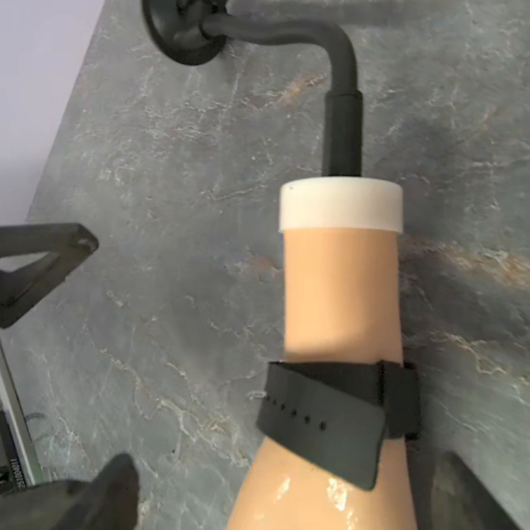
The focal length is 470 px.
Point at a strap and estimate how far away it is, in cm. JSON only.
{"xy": [334, 408], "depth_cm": 13.7}
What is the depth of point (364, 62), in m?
0.25
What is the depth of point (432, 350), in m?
0.18
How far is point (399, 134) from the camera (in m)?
0.22
